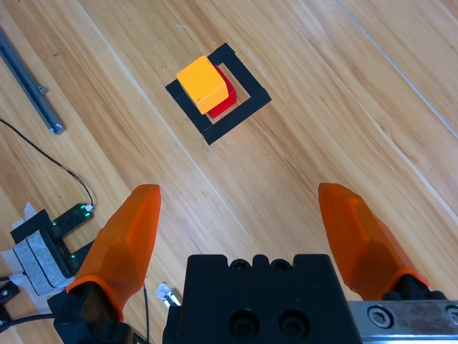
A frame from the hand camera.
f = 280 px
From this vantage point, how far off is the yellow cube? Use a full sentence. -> From the lens, the yellow cube is about 29.3 cm away.
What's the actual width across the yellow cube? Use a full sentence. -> Measured across, the yellow cube comes to 3.9 cm.
